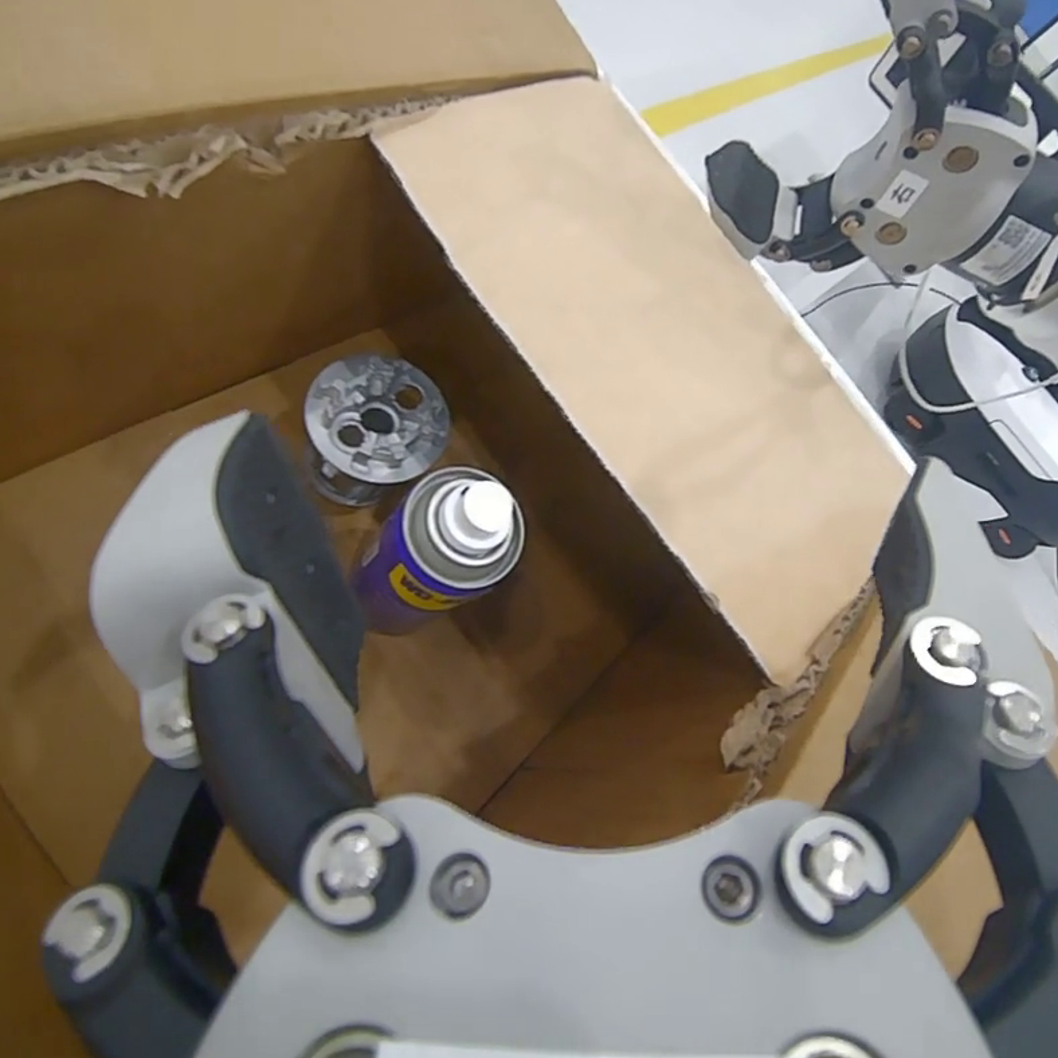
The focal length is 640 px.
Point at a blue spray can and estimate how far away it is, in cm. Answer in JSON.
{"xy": [447, 553], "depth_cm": 21.1}
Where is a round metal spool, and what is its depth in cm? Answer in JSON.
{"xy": [376, 411], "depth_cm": 26.8}
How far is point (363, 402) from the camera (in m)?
0.27
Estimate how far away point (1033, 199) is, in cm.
23.9
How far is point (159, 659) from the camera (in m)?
0.07
